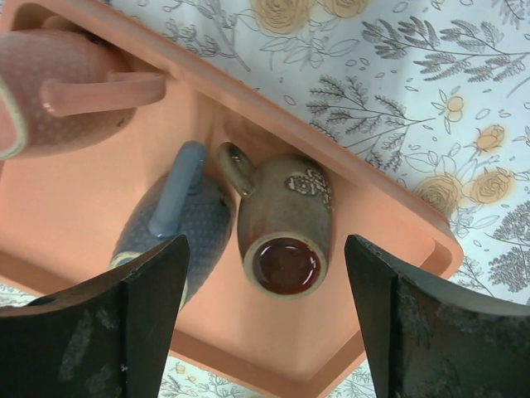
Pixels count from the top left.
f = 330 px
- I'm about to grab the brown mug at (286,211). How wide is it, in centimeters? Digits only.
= 5.4
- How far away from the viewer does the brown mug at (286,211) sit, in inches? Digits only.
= 6.5
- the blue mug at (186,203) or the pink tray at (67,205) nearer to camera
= blue mug
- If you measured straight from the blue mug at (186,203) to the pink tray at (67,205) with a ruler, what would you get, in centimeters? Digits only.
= 12.6
